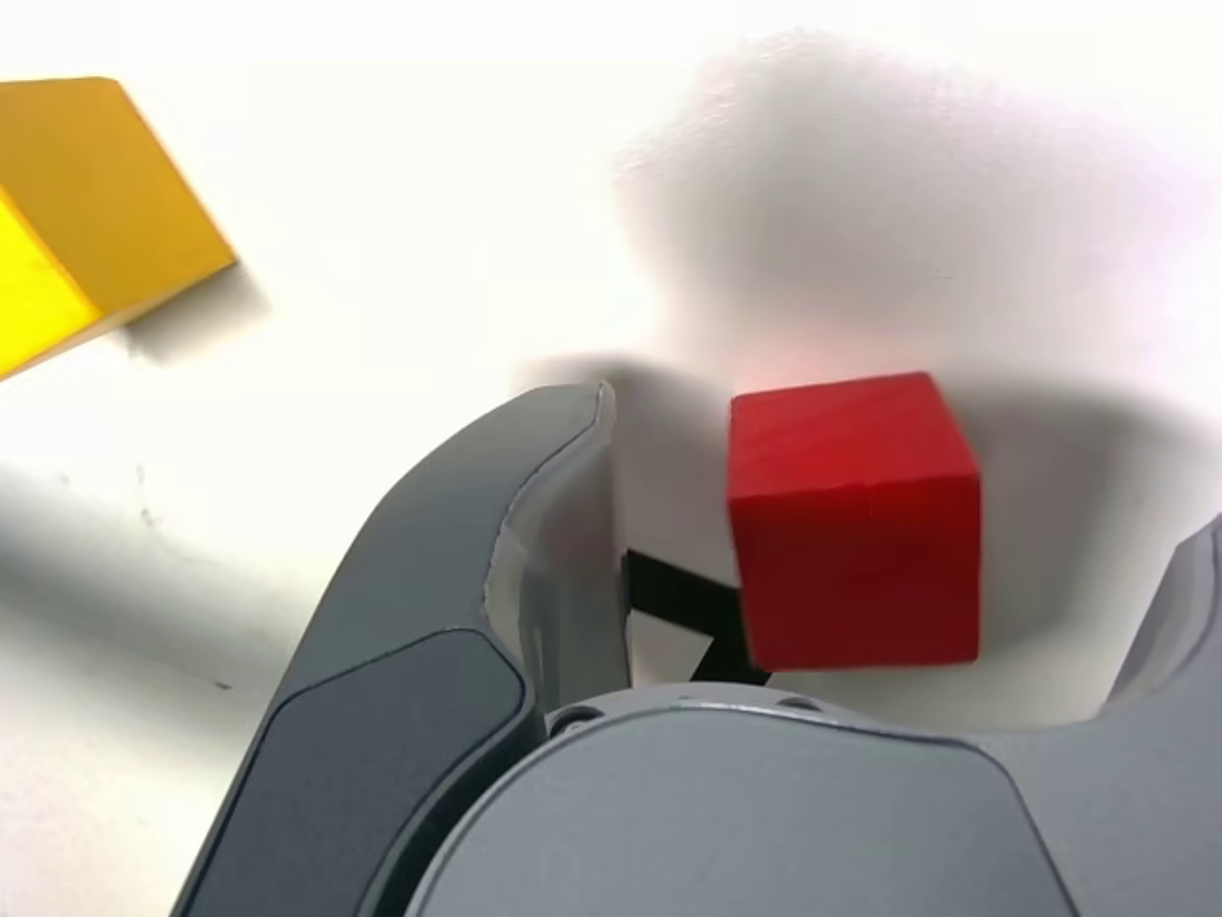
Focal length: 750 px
Input: Give me the width of the red cube, please.
Output: Best guess: 37 millimetres.
Input: I'm curious how long the red cube is.
Output: I'd guess 53 millimetres.
